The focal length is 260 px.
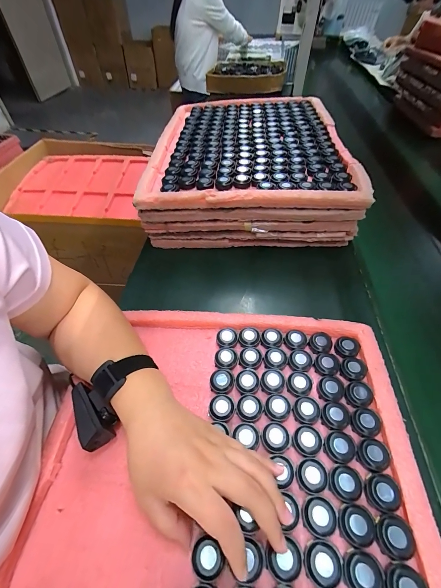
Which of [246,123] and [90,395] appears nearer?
[90,395]

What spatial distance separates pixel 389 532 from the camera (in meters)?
0.227

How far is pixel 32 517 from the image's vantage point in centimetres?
24.6

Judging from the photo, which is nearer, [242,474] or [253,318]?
[242,474]

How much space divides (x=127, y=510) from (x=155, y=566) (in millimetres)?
49

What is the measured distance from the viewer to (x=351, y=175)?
44.7 cm

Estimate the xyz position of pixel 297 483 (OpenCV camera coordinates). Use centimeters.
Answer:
(7.5, 18.4, 25.8)

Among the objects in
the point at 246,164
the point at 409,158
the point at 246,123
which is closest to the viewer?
the point at 246,164

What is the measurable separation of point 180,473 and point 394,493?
19.9 centimetres

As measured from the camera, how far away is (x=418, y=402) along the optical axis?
0.588 metres

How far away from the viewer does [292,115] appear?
25.46 inches

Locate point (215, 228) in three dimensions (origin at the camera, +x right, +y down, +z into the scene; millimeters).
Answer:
(-9, -115, 468)

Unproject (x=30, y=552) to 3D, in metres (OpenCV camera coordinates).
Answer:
(-0.170, 0.231, 0.238)

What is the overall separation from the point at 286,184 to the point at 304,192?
43 mm

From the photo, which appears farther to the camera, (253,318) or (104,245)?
(104,245)

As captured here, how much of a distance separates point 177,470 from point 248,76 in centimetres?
167.3

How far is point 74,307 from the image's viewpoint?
1.052 feet

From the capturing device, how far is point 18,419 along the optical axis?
8.67 inches

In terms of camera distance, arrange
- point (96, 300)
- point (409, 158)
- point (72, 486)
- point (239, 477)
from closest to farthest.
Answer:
point (239, 477), point (72, 486), point (96, 300), point (409, 158)

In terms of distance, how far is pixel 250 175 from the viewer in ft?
1.500

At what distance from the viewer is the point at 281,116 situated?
65.0 cm

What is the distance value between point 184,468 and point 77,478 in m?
0.143

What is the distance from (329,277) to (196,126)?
469 millimetres
